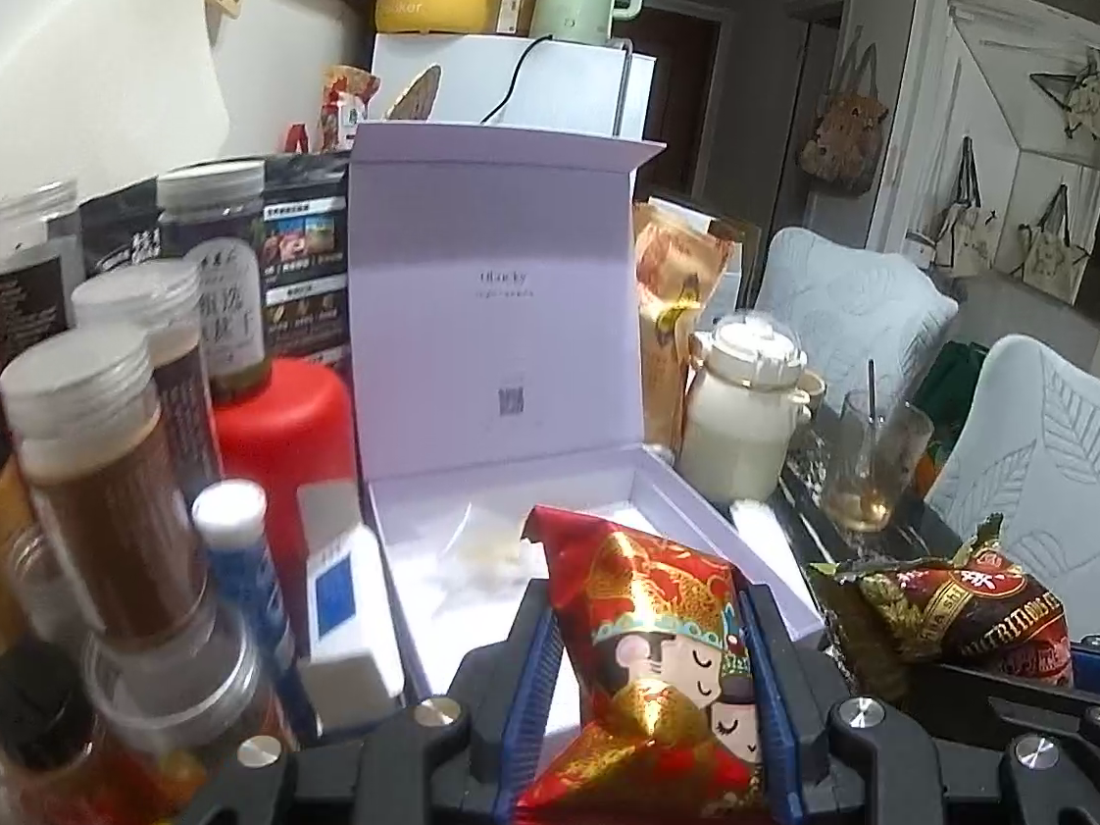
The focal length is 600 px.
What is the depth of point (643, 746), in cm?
7.4
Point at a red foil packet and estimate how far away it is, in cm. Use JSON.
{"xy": [658, 776], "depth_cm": 7.4}
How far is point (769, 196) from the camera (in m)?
3.16
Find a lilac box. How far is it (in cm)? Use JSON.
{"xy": [495, 325], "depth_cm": 41.4}
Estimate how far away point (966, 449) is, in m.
0.59
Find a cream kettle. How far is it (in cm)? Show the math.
Position in the image: (751, 391)
Edges: (740, 498), (765, 315)
Size in pixels = sqrt((765 - 740)^2 + (498 - 315)^2) = 185 px
True size ≈ 15.7 cm
Distance from the camera = focal length * true size / size in pixels = 600 * 15.7 / 185 = 50.9 cm
